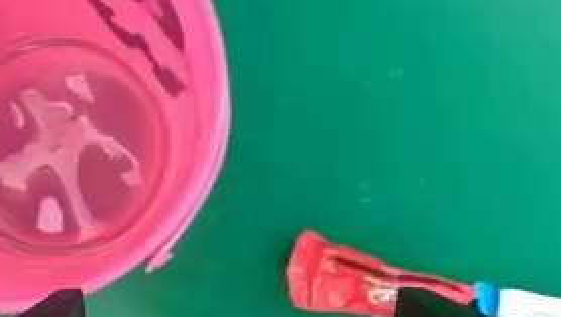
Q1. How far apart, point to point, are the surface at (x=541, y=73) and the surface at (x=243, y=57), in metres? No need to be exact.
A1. 0.15 m

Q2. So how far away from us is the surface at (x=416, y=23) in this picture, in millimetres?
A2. 350 mm

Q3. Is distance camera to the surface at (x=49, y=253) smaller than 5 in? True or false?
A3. False

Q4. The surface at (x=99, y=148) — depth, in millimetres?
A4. 314 mm

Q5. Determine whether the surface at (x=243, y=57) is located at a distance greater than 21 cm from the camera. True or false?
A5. True

